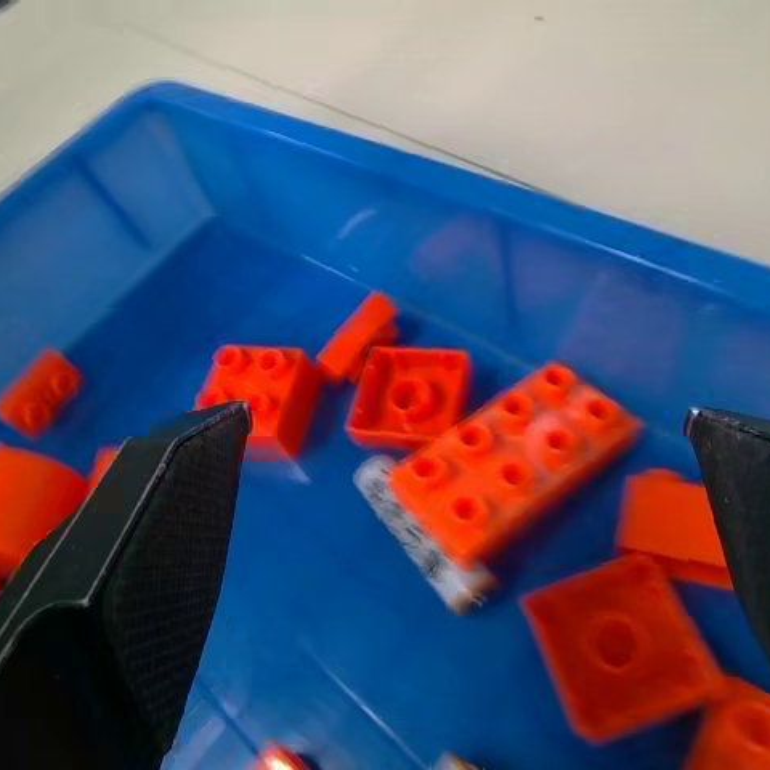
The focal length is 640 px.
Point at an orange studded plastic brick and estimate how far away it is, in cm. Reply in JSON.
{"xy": [628, 658], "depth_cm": 13.0}
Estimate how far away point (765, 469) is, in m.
0.080
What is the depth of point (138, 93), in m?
0.241
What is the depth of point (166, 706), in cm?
6.8
